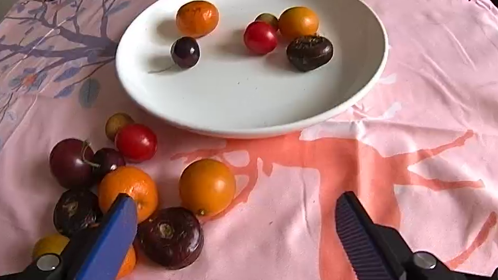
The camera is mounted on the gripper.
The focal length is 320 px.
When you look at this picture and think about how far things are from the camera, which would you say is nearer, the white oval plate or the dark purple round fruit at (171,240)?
The dark purple round fruit
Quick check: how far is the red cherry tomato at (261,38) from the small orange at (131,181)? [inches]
Approximately 7 in
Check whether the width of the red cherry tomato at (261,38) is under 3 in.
Yep
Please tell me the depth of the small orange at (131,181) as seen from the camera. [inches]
Approximately 7 in
